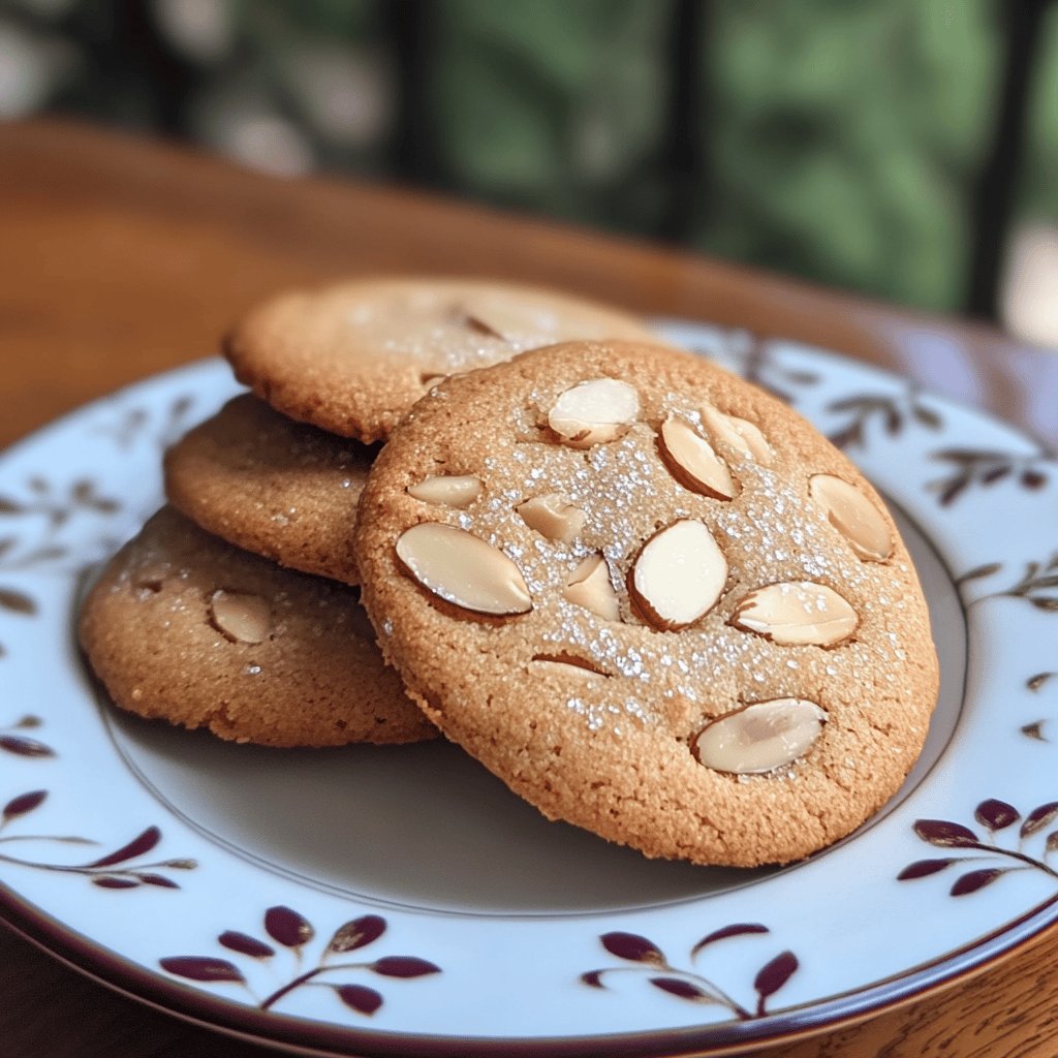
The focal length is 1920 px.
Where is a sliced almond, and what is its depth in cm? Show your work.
Pixel: (464, 569)
Opposite edges: (400, 535), (531, 605)
Span in pixels = √((531 − 400)² + (605 − 535)²) = 149 px
Real span ≈ 1.8 cm
Depth = focal length × real span ÷ span in pixels = 1920 × 1.8 ÷ 149 = 23.2 cm
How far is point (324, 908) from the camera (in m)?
0.22
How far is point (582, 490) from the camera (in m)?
0.24
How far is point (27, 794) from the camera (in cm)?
23.4
